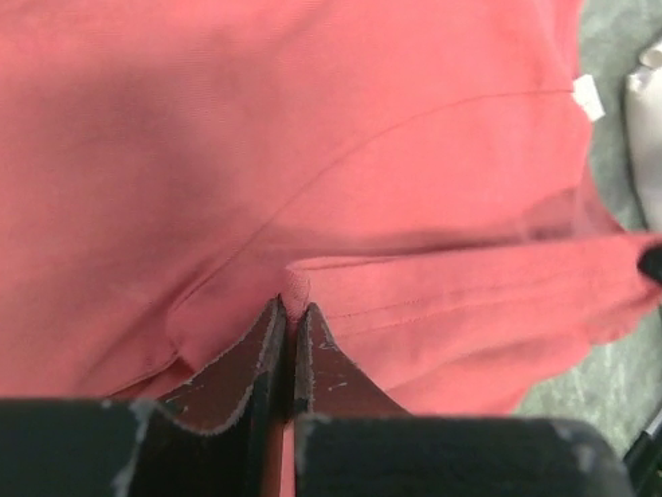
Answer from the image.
d_depth(the spot at x=553, y=370, the spot at x=243, y=298): 11 cm.
camera-to-spot at x=561, y=227 distance: 26 cm.
camera proximity the spot at x=237, y=74 vs the spot at x=314, y=427: The spot at x=314, y=427.
estimated depth of the spot at x=138, y=265: 15 cm.
